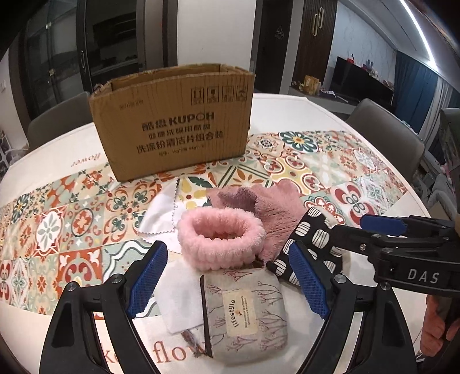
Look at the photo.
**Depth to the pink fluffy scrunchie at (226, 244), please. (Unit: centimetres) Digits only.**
15.0

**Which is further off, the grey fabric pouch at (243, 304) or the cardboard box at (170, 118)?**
cardboard box

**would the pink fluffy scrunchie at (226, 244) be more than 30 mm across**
Yes

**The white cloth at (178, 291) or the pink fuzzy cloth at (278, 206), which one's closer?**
white cloth

